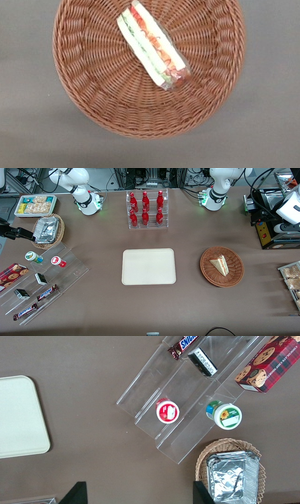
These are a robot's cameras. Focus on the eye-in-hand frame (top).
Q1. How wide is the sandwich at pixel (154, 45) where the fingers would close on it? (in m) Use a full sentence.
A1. The sandwich at pixel (154, 45) measures 0.052 meters across.

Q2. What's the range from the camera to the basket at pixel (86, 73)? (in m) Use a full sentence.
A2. From the lens, the basket at pixel (86, 73) is about 0.598 meters away.

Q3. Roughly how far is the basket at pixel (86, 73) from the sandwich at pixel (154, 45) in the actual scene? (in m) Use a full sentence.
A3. The segment joining the basket at pixel (86, 73) and the sandwich at pixel (154, 45) has a length of 0.150 meters.

